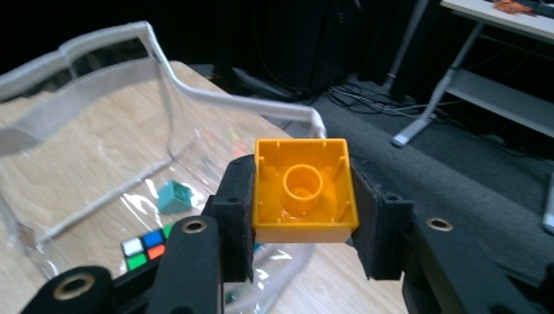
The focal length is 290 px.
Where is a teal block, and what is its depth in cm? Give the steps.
Location: (173, 196)
Endpoints: (158, 197), (192, 197)
Apparent size = 192 − 158 = 34 px
Actual size ≈ 4.2 cm
Distance from the camera = focal length × actual size ÷ apparent size = 290 × 4.2 ÷ 34 = 35.8 cm
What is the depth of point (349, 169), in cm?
9.2
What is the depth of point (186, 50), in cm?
151.6
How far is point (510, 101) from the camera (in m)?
1.463
